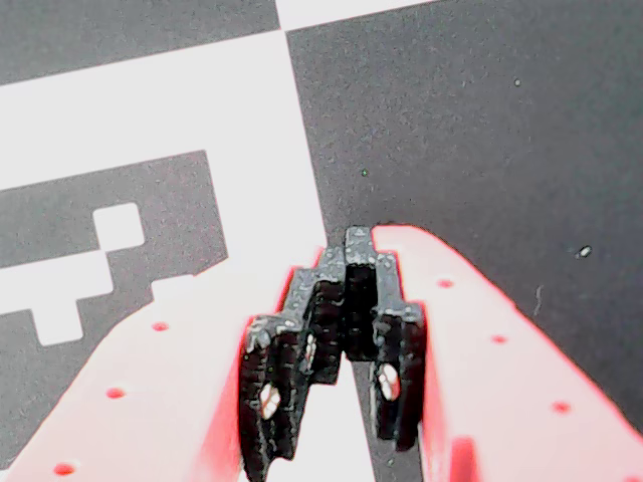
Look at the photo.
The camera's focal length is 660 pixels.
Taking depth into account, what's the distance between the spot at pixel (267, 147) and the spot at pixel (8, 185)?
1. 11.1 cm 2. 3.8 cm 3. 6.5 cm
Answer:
2
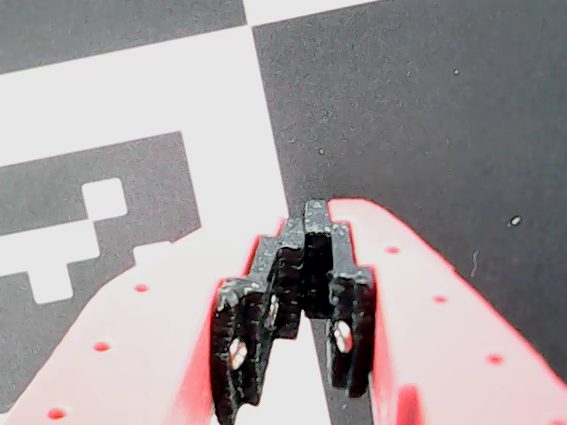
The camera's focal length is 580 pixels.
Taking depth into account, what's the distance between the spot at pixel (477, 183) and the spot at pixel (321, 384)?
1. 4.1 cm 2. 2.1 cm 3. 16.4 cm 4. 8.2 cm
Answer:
1
